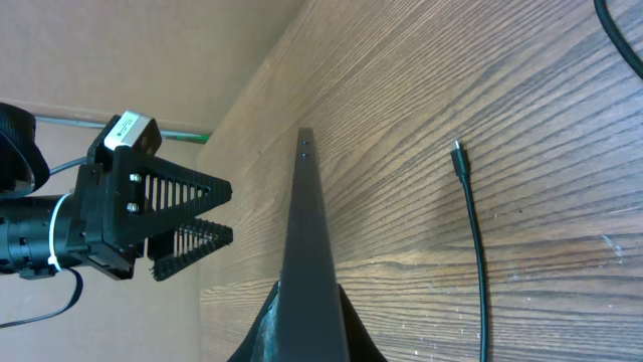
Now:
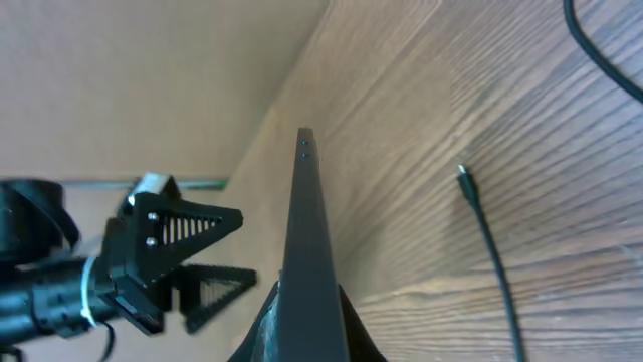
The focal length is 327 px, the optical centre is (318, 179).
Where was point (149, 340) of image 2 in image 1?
[115, 283]
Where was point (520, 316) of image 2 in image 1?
[492, 293]
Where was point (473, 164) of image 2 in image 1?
[469, 140]
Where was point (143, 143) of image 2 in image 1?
[122, 82]
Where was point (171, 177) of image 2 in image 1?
[152, 121]
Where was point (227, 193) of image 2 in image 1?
[209, 147]
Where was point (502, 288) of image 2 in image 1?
[479, 265]
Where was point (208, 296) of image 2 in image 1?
[181, 247]
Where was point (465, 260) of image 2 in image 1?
[446, 236]
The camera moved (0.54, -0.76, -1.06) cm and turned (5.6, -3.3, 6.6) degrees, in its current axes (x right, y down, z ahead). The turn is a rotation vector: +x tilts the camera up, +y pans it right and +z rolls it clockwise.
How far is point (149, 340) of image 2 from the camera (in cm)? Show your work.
Same point in image 1: (115, 283)
Lens distortion: small
Corrected for the turn = (115, 283) rotated by (-5.6, 3.3, -6.6) degrees = (148, 337)
Disparity in y = 337 - 340 = -3 px, too small to triangulate
Estimated depth ≈ 75.4 cm
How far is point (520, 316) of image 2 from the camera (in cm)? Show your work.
Same point in image 1: (492, 293)
Lens distortion: small
Corrected for the turn = (492, 293) rotated by (-5.6, 3.3, -6.6) degrees = (539, 311)
Disparity in x = 539 - 520 = 19 px
Pixels from centre = 539 - 318 = 221 px
Depth = (focal length * move right - pixels from centre * move ahead) / disparity = (327 * 0.54 - 221 * (-1.06)) / 19 = (176.58 - (-234.26)) / 19 = 410.84 / 19 = 21.6 cm
